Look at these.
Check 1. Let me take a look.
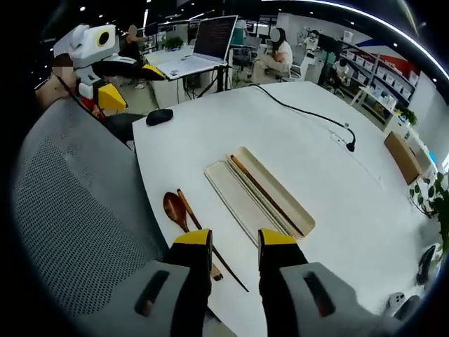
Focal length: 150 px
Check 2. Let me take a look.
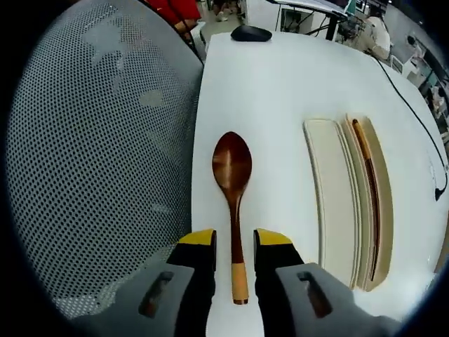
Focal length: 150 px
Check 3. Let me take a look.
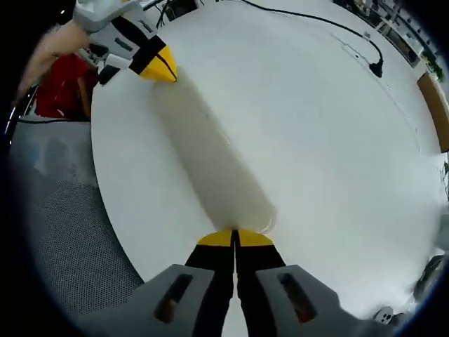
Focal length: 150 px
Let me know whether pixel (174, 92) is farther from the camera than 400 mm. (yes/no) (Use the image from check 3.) no
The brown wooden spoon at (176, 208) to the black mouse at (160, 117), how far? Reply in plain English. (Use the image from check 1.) They're about 327 mm apart.
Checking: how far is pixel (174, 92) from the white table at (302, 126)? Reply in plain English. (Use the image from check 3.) 185 mm
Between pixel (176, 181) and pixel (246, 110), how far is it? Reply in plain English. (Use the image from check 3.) Just about 120 mm.
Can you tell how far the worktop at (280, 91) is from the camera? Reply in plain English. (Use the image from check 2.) 190 mm.
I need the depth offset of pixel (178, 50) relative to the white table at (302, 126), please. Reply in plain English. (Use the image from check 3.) I'd say 68 mm.
